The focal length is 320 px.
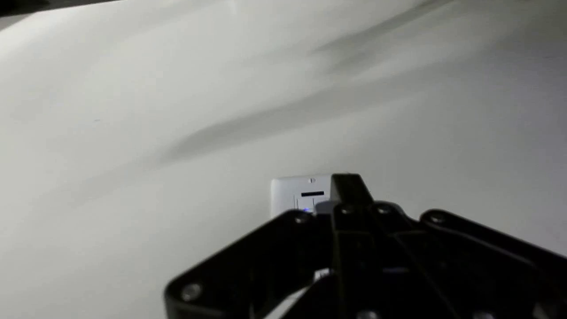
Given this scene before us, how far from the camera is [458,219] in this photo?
12.1 cm

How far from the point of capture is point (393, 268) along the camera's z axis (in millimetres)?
100

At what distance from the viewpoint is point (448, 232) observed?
113 mm
